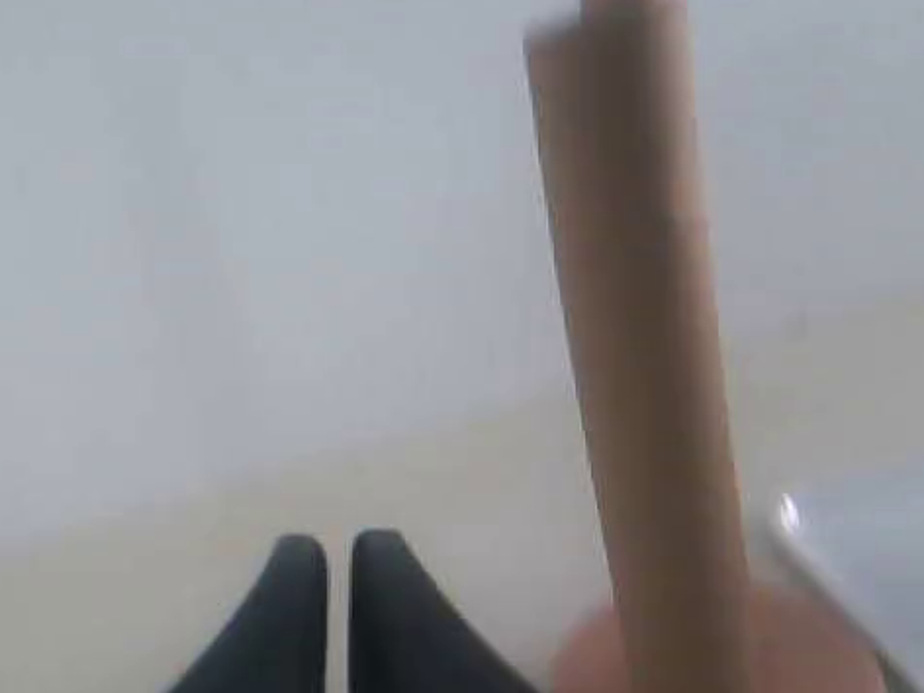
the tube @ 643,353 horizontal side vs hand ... Right
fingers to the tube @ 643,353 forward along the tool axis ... 167 mm
